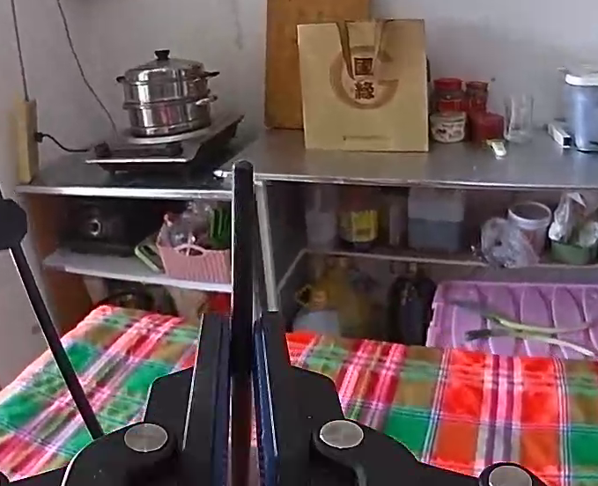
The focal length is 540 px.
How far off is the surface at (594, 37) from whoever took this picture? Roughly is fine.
It's 1.28 meters away.
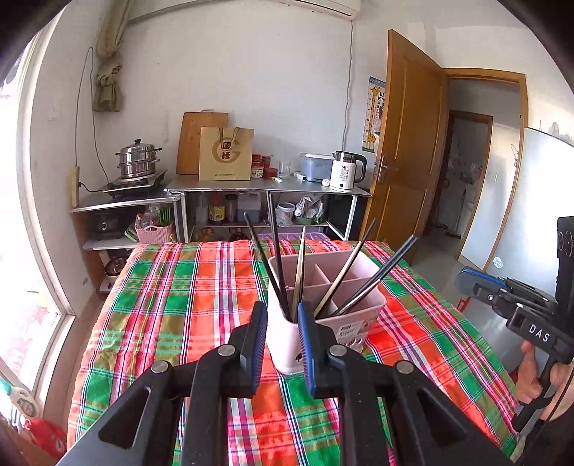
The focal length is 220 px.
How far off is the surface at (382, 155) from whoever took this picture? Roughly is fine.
It's 1.20 meters away.
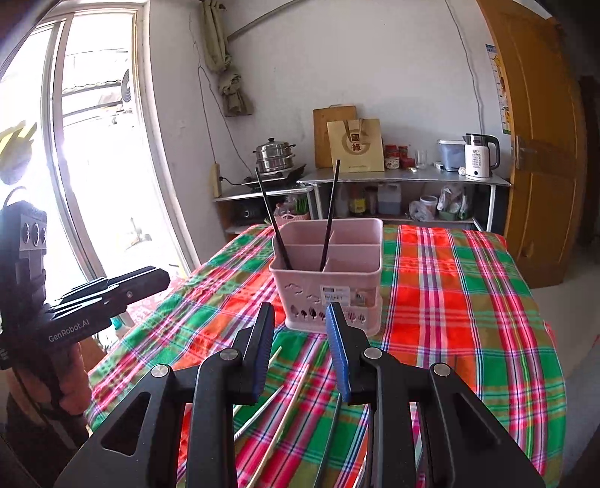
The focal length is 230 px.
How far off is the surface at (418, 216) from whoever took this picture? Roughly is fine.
It's 1.35 meters away.
